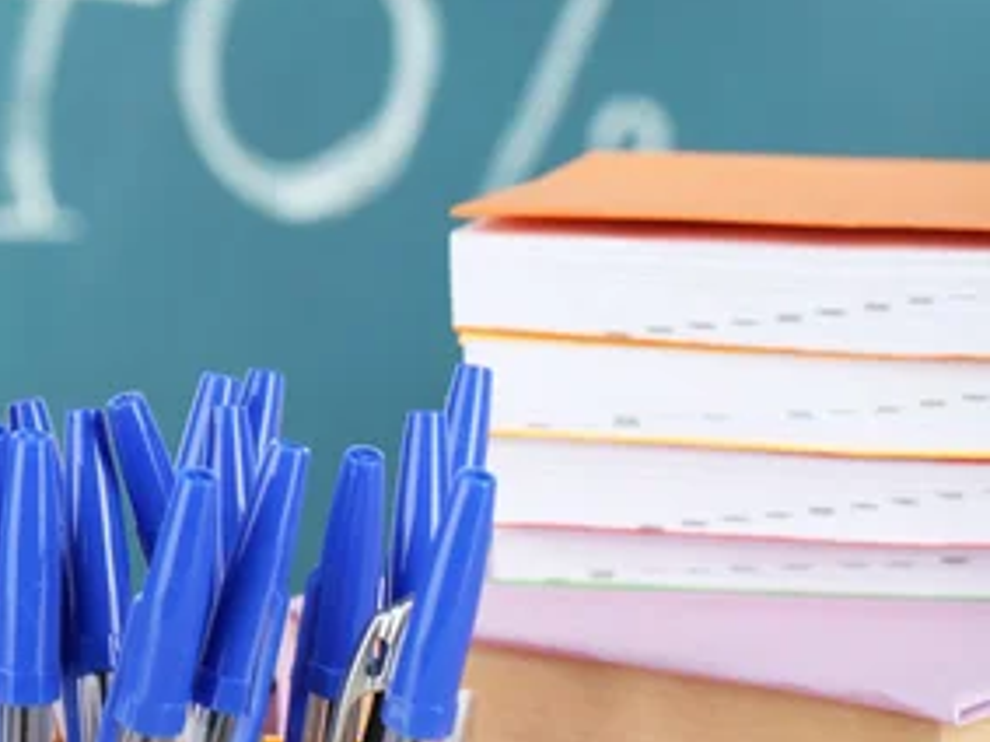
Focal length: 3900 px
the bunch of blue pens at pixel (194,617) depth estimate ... 630 mm
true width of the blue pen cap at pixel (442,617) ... 10 mm
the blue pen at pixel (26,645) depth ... 638 mm
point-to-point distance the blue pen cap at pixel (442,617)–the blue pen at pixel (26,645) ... 68 mm
